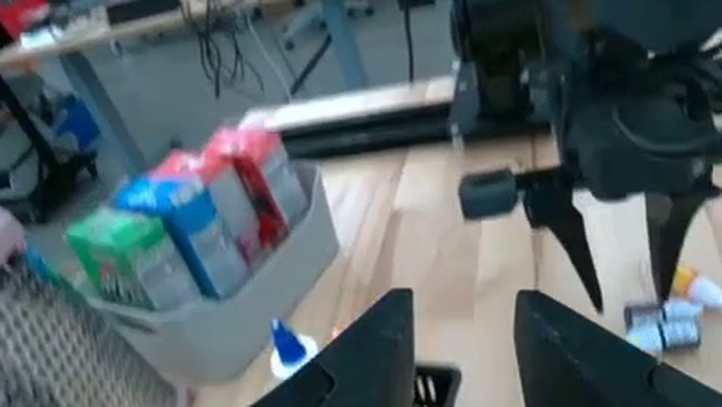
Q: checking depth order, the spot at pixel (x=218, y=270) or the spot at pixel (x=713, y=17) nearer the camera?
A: the spot at pixel (x=713, y=17)
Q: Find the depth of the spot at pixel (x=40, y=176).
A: around 299.5 cm
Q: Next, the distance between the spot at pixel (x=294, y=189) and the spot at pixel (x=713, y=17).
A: around 36.7 cm
